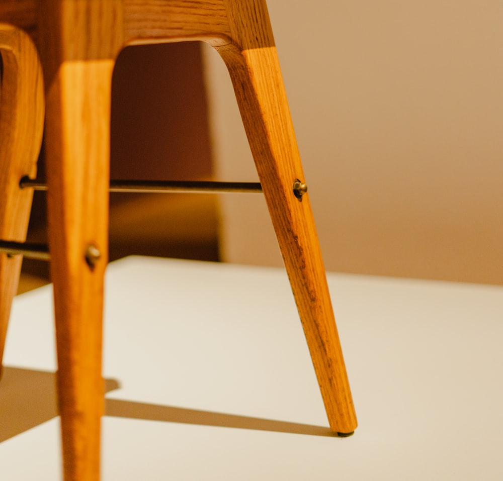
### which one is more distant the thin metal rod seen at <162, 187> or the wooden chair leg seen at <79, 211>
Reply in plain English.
Comparing how far the thin metal rod seen at <162, 187> and the wooden chair leg seen at <79, 211> are from the camera, the farther is the thin metal rod.

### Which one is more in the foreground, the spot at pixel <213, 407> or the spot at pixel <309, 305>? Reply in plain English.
The spot at pixel <213, 407> and the spot at pixel <309, 305> differ in depth, and the closer of them is the spot at pixel <309, 305>.

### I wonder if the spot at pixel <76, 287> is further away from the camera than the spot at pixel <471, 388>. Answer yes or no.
no

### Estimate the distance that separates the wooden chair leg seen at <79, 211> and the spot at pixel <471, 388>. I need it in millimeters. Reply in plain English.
In the real scene, the wooden chair leg seen at <79, 211> and the spot at pixel <471, 388> are separated by 641 mm, point to point.

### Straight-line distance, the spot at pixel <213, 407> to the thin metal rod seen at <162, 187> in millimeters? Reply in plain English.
Going straight from the spot at pixel <213, 407> to the thin metal rod seen at <162, 187> covers 294 mm.

